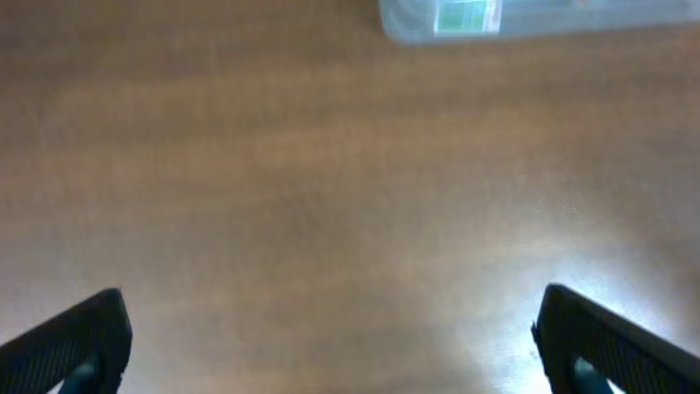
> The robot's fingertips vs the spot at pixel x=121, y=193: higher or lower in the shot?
lower
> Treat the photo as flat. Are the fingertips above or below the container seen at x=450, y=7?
below
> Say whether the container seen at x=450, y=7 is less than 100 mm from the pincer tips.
no
